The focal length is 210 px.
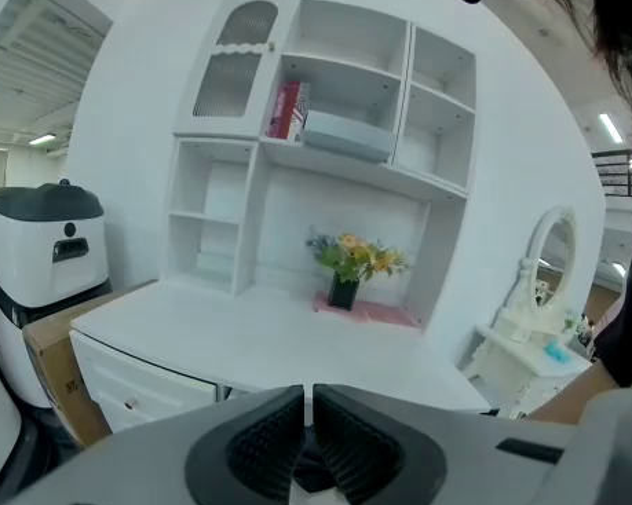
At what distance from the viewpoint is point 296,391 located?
8.6 cm

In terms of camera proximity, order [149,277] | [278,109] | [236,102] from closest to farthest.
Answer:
[236,102] → [278,109] → [149,277]

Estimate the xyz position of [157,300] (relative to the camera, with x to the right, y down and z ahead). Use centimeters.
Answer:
(-45.4, 12.5, 49.0)

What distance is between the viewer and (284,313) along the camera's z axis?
2.051ft

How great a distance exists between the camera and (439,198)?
0.747 metres

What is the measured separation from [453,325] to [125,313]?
136.7 cm

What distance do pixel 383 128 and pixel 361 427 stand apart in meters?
0.854

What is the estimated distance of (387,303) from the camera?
0.910m

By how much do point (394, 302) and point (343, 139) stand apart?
70.7 centimetres

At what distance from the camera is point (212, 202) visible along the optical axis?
33.01 inches

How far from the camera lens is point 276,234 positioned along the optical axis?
857 mm

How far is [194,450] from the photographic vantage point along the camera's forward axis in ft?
0.127

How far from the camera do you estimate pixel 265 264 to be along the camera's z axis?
0.858 meters

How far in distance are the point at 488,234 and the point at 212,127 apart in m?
1.252

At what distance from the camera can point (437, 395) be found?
0.365m

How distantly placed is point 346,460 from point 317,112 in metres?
0.642

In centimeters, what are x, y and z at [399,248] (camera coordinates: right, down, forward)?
(36.6, -2.4, 88.5)

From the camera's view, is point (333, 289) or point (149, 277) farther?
point (149, 277)

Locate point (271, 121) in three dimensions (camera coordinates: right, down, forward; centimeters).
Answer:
(-14.1, -44.7, 65.4)

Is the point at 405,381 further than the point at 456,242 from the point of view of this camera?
No

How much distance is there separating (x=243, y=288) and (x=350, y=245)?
411 mm

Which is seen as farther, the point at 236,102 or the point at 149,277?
the point at 149,277

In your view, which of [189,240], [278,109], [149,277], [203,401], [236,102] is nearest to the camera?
[203,401]
